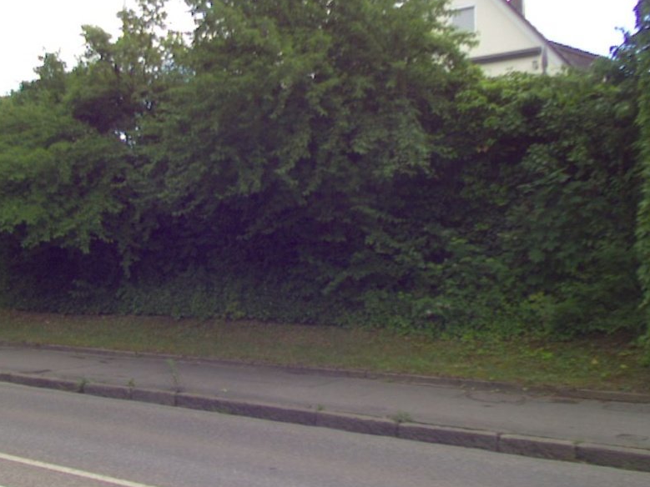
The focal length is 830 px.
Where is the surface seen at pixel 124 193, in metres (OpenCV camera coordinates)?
(-4.02, -0.99, 16.30)

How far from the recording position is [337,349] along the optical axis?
1279 cm

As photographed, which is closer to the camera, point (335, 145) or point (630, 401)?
point (630, 401)

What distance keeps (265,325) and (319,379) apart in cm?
359

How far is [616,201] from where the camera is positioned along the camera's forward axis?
12.1m

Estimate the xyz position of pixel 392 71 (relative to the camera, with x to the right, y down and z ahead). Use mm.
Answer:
(967, -2504, 12838)

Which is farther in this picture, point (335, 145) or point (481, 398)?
point (335, 145)

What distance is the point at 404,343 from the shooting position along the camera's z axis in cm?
1258

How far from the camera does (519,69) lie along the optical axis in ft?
46.0

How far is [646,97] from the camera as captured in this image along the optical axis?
11.2 m

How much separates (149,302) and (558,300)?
8045 millimetres

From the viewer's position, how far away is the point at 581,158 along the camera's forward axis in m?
13.1

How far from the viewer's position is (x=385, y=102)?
13.1 m

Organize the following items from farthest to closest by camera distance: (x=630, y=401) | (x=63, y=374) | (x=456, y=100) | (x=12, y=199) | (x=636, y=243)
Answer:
(x=12, y=199)
(x=456, y=100)
(x=636, y=243)
(x=63, y=374)
(x=630, y=401)

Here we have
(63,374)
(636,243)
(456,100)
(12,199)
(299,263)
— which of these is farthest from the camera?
(299,263)

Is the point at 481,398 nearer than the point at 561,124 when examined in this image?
Yes

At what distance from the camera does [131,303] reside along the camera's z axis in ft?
54.6

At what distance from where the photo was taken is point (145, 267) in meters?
17.7

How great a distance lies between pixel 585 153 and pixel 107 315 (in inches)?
367

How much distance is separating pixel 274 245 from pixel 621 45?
7.13 m

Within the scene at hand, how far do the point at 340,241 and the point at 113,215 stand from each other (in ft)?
17.0

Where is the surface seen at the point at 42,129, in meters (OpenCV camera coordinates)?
(-5.65, -2.24, 16.07)

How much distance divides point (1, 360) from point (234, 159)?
5.10m
